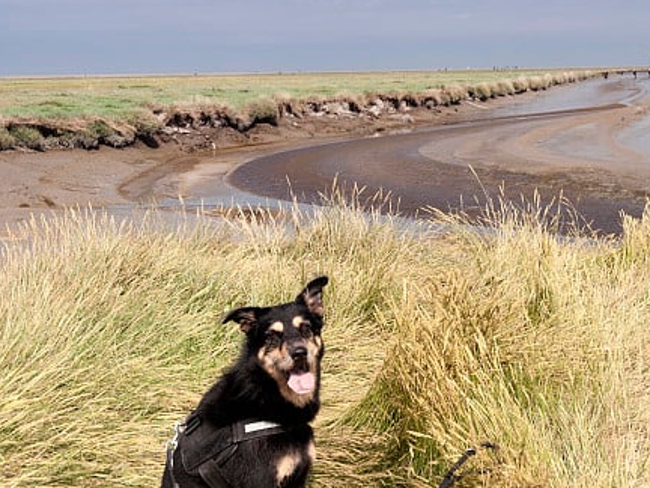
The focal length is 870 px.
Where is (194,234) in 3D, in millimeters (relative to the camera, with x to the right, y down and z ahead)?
(-1355, -97, 9309)

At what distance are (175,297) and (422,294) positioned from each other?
2354mm

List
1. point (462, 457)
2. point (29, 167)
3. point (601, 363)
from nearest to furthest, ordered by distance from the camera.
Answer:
1. point (462, 457)
2. point (601, 363)
3. point (29, 167)

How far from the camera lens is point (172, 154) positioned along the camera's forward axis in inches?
1285

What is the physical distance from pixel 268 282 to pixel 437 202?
13552 mm

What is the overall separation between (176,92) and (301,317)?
56.1 metres

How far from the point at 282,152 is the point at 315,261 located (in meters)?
25.9

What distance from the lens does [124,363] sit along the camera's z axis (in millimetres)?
5671

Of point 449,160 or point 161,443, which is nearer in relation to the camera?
point 161,443

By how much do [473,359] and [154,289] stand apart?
3355 millimetres

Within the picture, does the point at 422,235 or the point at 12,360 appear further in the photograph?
the point at 422,235

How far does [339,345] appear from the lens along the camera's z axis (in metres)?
6.71

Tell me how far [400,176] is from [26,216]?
11.3 metres

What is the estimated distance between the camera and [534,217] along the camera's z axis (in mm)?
7777

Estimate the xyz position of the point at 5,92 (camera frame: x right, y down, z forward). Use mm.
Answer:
(-23638, -11170, 67592)

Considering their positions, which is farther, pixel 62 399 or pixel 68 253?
pixel 68 253

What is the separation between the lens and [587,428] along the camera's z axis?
4146mm

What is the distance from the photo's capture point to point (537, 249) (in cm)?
674

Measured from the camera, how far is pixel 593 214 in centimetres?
1799

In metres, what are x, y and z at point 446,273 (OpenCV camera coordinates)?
(0.90, 0.22, 6.41)

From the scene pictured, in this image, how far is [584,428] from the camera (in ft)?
13.3

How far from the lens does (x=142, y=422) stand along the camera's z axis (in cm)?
520

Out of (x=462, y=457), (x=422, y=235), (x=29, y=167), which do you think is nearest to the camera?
(x=462, y=457)
